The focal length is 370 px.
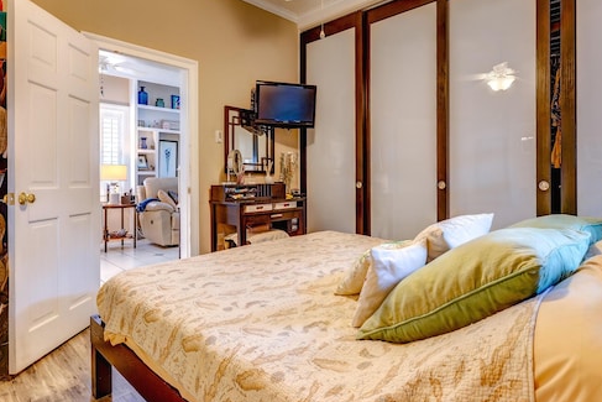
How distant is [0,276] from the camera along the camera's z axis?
2148mm

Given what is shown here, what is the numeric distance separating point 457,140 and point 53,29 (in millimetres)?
3131

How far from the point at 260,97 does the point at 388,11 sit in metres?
1.54

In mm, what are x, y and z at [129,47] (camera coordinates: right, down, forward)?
(-1413, -1263, 3022)

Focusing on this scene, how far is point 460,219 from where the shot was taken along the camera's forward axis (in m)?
1.49

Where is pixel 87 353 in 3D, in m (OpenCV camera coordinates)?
(-1.37, 0.97, 2.39)

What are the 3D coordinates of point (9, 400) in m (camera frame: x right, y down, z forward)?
(-1.45, 0.99, 1.87)

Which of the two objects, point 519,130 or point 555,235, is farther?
point 519,130

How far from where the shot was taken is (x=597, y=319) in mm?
618

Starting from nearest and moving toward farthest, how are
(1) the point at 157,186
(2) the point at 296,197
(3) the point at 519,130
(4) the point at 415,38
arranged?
1. (3) the point at 519,130
2. (4) the point at 415,38
3. (2) the point at 296,197
4. (1) the point at 157,186

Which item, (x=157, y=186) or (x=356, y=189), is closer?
(x=356, y=189)

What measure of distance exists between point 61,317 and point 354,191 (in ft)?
9.14

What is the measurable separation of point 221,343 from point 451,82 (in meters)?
3.02

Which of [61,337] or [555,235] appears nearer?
[555,235]

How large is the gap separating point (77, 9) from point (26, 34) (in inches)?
30.7

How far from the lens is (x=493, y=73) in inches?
118

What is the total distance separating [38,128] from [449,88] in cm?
313

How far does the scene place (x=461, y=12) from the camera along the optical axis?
3.14 m

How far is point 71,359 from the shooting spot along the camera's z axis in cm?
231

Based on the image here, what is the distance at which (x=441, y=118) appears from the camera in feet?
10.7

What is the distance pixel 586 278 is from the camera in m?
0.82

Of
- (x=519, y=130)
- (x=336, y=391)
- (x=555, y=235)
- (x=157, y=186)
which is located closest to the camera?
(x=336, y=391)

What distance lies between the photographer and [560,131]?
8.94 feet
